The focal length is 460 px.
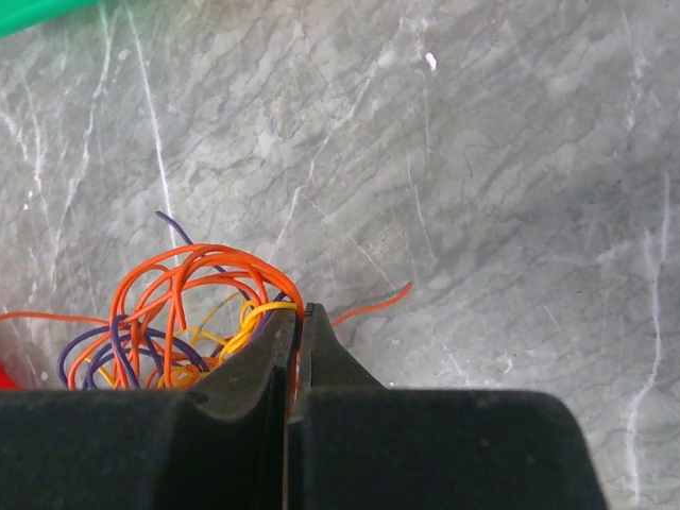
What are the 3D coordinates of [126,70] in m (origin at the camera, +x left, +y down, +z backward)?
(0.122, -0.105, -0.256)

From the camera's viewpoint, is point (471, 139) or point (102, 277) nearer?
point (471, 139)

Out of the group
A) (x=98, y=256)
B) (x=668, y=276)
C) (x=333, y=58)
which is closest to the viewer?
(x=668, y=276)

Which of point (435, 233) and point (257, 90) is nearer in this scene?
point (435, 233)

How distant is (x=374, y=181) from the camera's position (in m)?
0.214

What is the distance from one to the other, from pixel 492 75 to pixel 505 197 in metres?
0.050

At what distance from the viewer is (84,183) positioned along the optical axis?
0.922ft

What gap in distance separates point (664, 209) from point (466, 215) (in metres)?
0.071

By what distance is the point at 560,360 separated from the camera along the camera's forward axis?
19.6 cm

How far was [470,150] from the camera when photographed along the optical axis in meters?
0.197

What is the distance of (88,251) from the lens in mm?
288

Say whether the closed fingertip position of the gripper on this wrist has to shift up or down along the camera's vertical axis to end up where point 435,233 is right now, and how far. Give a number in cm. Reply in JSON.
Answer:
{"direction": "up", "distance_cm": 2.8}

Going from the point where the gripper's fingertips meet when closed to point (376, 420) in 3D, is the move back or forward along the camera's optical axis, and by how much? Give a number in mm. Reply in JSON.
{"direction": "back", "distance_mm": 117}

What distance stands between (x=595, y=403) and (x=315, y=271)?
13.5cm

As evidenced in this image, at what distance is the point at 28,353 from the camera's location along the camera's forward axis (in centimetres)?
32.6

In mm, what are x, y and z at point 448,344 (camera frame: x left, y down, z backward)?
(-49, 41, -212)

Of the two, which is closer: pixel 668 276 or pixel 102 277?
pixel 668 276

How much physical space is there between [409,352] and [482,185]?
8.3 centimetres

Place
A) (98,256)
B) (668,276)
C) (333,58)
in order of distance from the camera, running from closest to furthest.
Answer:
(668,276) → (333,58) → (98,256)

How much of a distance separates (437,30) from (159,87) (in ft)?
0.496

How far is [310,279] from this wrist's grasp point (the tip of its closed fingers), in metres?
0.084

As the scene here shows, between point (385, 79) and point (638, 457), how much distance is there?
0.622ft

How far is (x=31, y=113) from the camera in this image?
29.0 cm

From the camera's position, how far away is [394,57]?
0.202 m

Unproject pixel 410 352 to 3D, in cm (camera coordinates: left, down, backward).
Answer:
(-3.3, 4.6, -21.9)

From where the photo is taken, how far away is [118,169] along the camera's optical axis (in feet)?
0.883

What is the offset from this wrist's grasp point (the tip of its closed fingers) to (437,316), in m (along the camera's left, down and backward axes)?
(-0.056, 0.010, -0.063)
